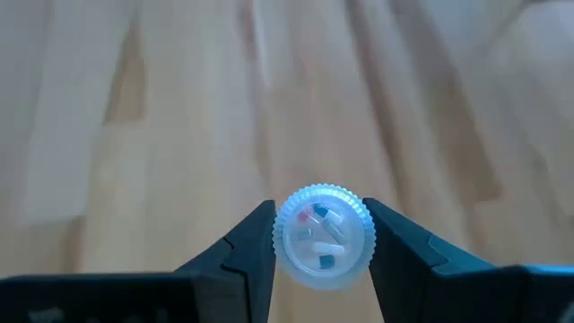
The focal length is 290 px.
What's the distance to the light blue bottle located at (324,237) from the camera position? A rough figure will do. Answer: around 3 inches
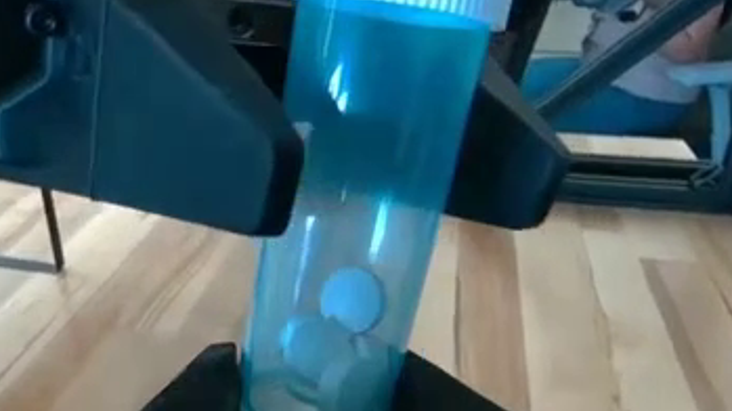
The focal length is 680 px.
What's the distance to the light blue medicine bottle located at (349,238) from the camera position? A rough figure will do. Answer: around 3 inches
